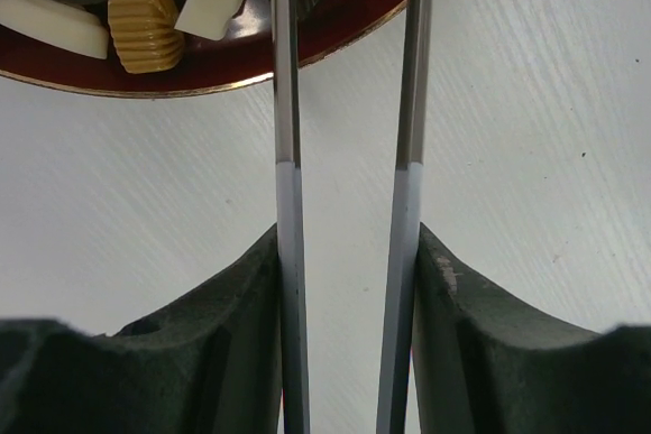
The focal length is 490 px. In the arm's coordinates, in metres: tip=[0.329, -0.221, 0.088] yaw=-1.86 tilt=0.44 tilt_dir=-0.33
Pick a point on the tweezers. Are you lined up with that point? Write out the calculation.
Tweezers: at (395, 302)
Going straight down, the gripper lands at: (347, 135)
Offset right in the image ≈ 0.009 m
Offset up in the image ≈ 0.007 m, after correcting for the viewing angle (in raw pixels, the point is below the landing spot)
Image right, in the arm's axes = (cos(yaw), sin(yaw)) = (cos(-1.86), sin(-1.86)) = (-0.285, -0.958)
Image up, in the arm's axes = (-sin(yaw), cos(yaw)) = (0.958, -0.285)
Move = offset right × image right + offset up × image up = 0.009 × (-0.285, -0.958) + 0.007 × (0.958, -0.285) = (0.004, -0.011) m
Goal = tip + move = (0.329, -0.221) + (0.004, -0.011) = (0.333, -0.232) m
Length of the move = √(0.004² + (-0.011)²) = 0.012 m
Lined up (within 0.02 m)? 0.012 < 0.02, so yes
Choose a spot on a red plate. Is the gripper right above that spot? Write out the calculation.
Red plate: at (223, 64)
Going straight down, the gripper lands at: (347, 135)
Offset right in the image ≈ -0.047 m
Offset up in the image ≈ 0.037 m
Image right, in the arm's axes = (cos(yaw), sin(yaw)) = (cos(-1.86), sin(-1.86)) = (-0.285, -0.958)
Image up, in the arm's axes = (-sin(yaw), cos(yaw)) = (0.958, -0.285)
Move = offset right × image right + offset up × image up = -0.047 × (-0.285, -0.958) + 0.037 × (0.958, -0.285) = (0.049, 0.034) m
Goal = tip + move = (0.329, -0.221) + (0.049, 0.034) = (0.378, -0.187) m
Length of the move = √(0.049² + 0.034²) = 0.060 m
Lined up (within 0.02 m)? 0.060 ≥ 0.02, so no
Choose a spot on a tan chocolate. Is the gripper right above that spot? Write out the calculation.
Tan chocolate: at (140, 10)
Going straight down, the gripper lands at: (347, 135)
Offset right in the image ≈ -0.070 m
Offset up in the image ≈ 0.060 m
Image right, in the arm's axes = (cos(yaw), sin(yaw)) = (cos(-1.86), sin(-1.86)) = (-0.285, -0.958)
Image up, in the arm's axes = (-sin(yaw), cos(yaw)) = (0.958, -0.285)
Move = offset right × image right + offset up × image up = -0.070 × (-0.285, -0.958) + 0.060 × (0.958, -0.285) = (0.077, 0.050) m
Goal = tip + move = (0.329, -0.221) + (0.077, 0.050) = (0.406, -0.171) m
Length of the move = √(0.077² + 0.050²) = 0.092 m
Lined up (within 0.02 m)? 0.092 ≥ 0.02, so no
